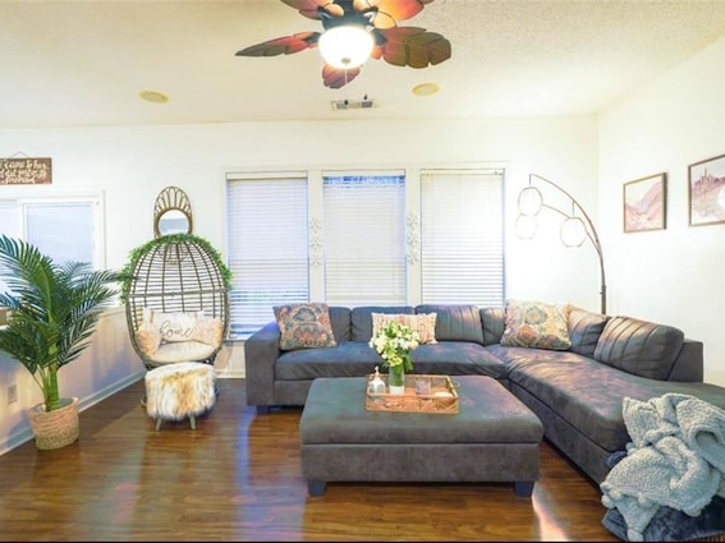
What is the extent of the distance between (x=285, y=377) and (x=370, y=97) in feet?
8.82

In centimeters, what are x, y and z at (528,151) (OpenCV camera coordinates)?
(182, -132, 391)

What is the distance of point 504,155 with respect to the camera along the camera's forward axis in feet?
12.8

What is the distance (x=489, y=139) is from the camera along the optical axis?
3.89 meters

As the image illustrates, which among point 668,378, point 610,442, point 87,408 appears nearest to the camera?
point 610,442

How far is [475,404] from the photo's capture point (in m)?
2.12

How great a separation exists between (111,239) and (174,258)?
2.73 feet

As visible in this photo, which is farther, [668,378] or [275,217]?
[275,217]

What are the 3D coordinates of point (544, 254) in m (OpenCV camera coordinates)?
(2.00, -0.18, 3.95)

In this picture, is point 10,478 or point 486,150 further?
point 486,150

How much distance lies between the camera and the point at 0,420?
7.46 feet

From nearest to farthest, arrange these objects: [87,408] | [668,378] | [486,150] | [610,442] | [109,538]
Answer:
1. [109,538]
2. [610,442]
3. [668,378]
4. [87,408]
5. [486,150]

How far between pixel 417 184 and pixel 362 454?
288 centimetres

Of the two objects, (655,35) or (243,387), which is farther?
(243,387)

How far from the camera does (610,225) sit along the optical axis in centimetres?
379

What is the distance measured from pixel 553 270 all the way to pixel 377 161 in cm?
229

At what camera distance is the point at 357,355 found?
9.86 ft

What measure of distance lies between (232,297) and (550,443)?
3311 millimetres

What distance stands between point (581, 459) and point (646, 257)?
2.20 m

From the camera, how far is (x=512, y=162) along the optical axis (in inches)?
154

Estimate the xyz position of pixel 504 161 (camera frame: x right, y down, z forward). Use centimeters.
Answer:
(155, -121, 390)

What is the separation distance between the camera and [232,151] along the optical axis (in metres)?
3.83

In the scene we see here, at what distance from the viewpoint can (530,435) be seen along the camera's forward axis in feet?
6.23
